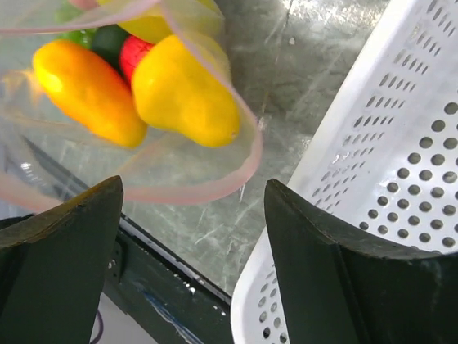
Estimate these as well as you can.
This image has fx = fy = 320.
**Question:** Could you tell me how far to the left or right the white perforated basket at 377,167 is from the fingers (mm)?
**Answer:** 125 right

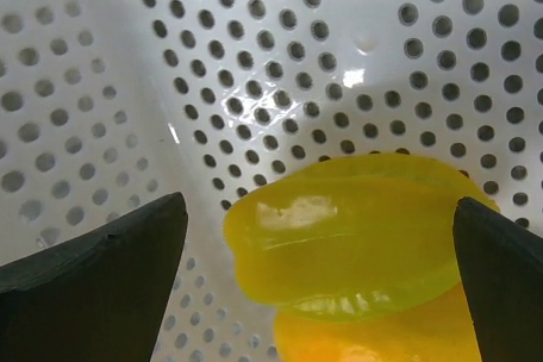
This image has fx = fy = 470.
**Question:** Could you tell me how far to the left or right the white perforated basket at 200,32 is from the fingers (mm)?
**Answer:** 46 left

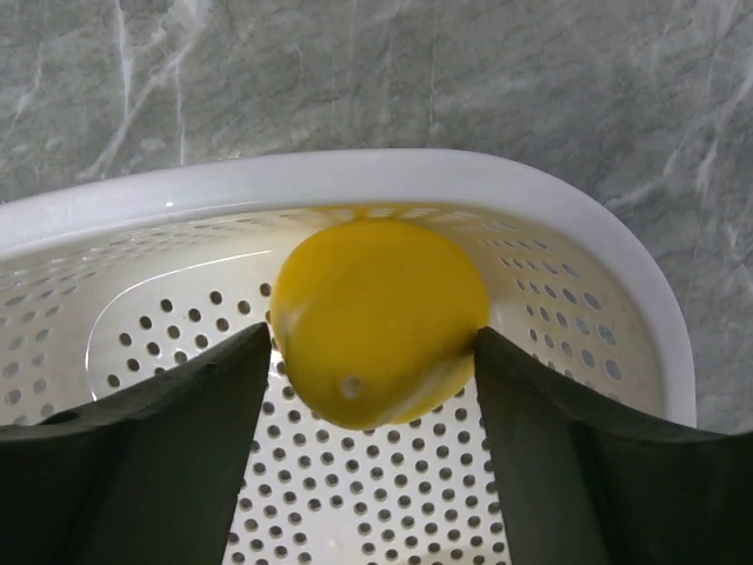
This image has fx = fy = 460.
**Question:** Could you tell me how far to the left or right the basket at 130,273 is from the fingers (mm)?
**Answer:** 98 left

